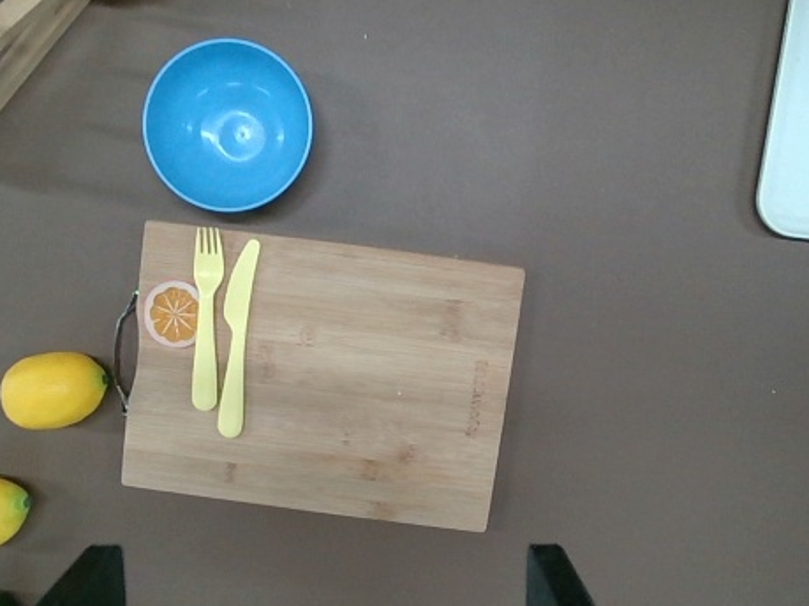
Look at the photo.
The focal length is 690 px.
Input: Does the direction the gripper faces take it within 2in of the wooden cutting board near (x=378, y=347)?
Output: Yep.
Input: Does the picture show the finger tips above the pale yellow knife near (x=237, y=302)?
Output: Nope.
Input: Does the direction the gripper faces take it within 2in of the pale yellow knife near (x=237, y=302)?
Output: Nope.
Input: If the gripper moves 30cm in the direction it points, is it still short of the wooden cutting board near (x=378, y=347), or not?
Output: Yep.
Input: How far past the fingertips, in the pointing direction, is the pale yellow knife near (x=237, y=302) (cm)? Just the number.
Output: 42.4
